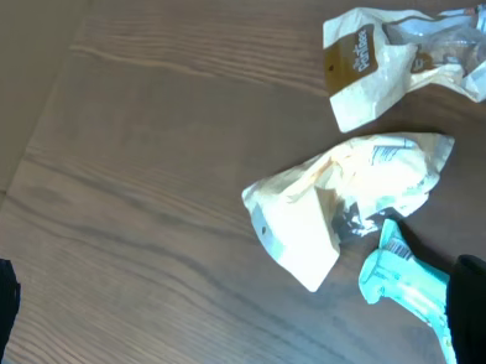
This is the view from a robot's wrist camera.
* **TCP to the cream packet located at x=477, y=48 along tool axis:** 0.30 m
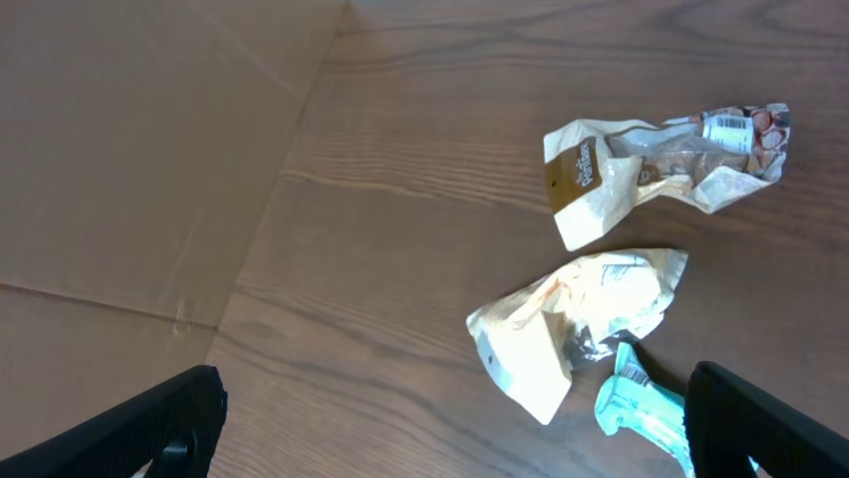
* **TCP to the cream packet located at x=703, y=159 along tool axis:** 0.30 m
